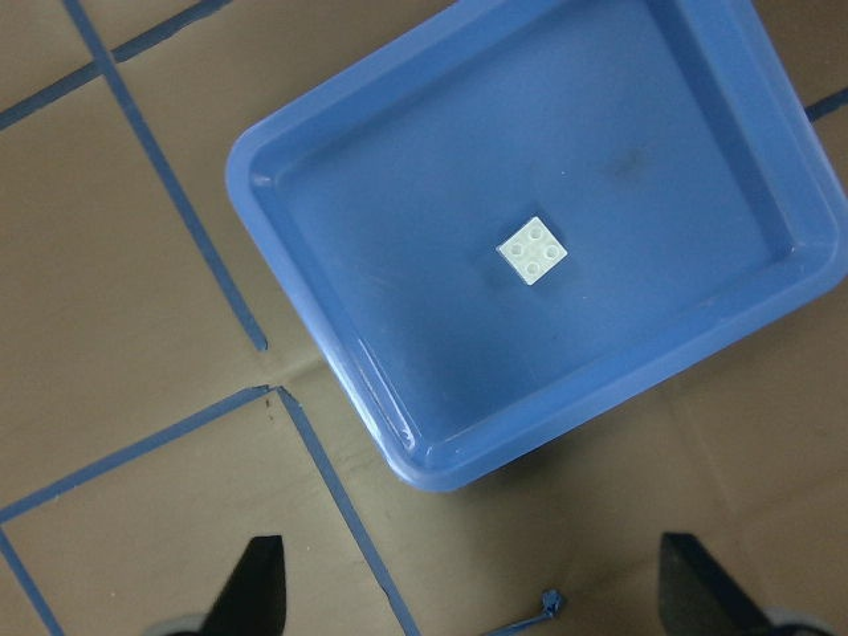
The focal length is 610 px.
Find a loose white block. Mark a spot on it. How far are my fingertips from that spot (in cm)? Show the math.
Where the fingertips would meet: pixel (475, 541), depth ≈ 16.0 cm
Loose white block: pixel (530, 251), depth ≈ 39.5 cm
Forward = object depth − fingertip depth = 39.5 − 16.0 = 23.5 cm
Right of the fingertips ≈ 5.4 cm
Down from the fingertips ≈ -10.2 cm
Total distance = √(forward² + right² + down²) = √(23.5² + 5.4² + (-10.2)²) = 26.2 cm
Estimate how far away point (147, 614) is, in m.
0.45
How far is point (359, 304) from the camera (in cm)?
42.1
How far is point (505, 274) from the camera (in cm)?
41.8
